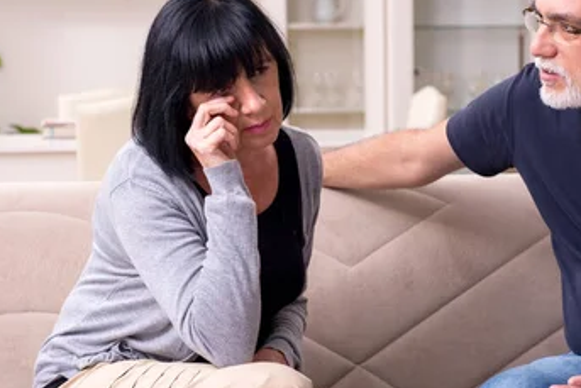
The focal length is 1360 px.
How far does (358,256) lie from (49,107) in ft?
12.8

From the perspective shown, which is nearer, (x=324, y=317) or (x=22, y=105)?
(x=324, y=317)

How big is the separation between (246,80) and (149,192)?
21 cm

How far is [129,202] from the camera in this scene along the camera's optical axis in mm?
1942

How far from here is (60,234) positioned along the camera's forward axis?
241cm

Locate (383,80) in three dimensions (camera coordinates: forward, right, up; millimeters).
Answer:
(5911, 406, 495)

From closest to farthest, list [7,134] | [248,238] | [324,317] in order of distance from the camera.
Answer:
[248,238] < [324,317] < [7,134]

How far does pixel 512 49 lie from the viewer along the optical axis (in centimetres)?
593

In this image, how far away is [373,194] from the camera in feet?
8.16

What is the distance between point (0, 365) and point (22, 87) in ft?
12.8

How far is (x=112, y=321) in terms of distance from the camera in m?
1.99

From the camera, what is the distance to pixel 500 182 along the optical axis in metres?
2.54

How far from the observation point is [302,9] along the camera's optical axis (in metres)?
5.88

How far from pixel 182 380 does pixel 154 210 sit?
25 cm

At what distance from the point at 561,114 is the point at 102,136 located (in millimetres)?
2587

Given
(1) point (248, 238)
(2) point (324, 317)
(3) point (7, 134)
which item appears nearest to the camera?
(1) point (248, 238)

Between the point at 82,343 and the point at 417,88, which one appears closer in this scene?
the point at 82,343

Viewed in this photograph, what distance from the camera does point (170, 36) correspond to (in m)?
1.93

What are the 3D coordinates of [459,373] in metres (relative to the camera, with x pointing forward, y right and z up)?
(2.44, 0.31, -0.32)

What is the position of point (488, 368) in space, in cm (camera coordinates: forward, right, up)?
(245, 36, -32)

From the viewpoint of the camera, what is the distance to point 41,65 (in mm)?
6120

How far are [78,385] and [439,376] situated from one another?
2.44 ft
